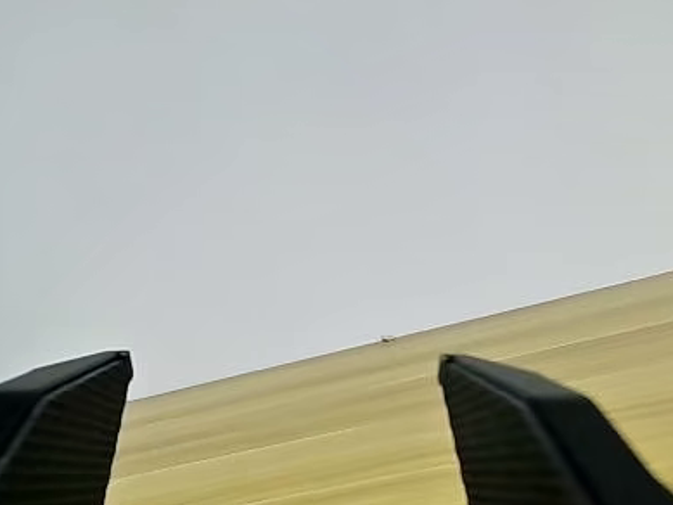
Determine the distance from point [502, 370] to point [403, 78]. Report lengths in millimeters.
792
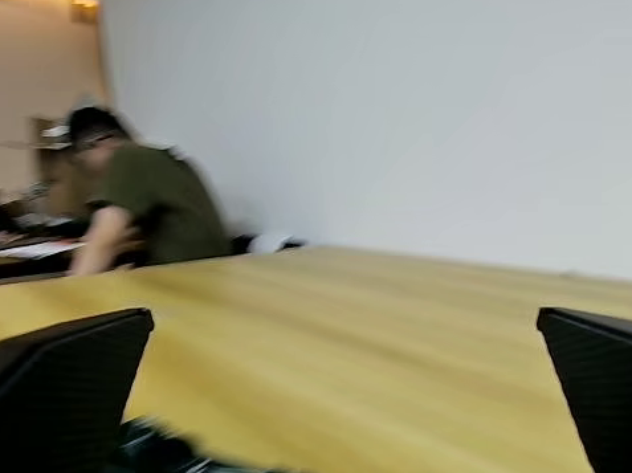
Determine the distance from point [102, 448] to point [588, 212]. Report lengths in millimeters.
874
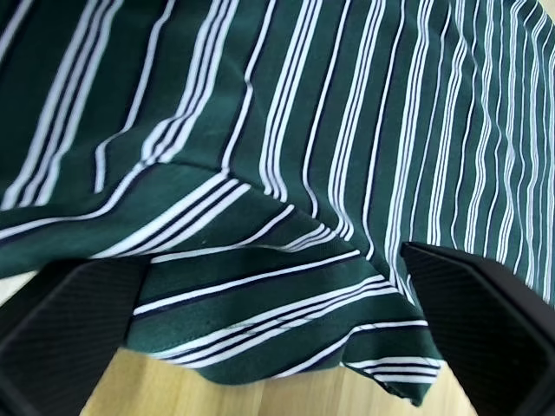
Determine the distance from point [22, 102] to point [115, 16]. Report lengths in millimeters.
44
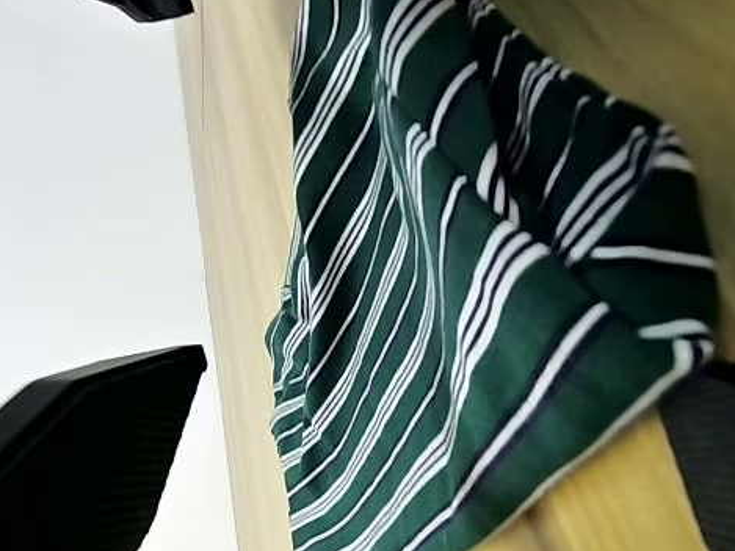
Determine the distance from point [604, 230] to point [419, 490]. Report lengths in millimeters.
110
